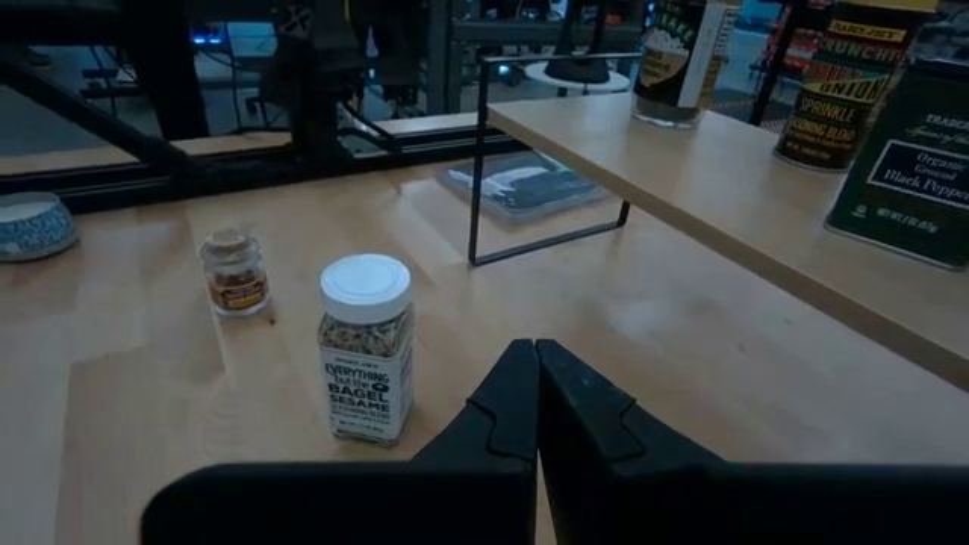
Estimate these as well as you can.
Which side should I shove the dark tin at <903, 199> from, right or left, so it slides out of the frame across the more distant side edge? right
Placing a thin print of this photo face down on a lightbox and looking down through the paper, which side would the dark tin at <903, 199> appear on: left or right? left
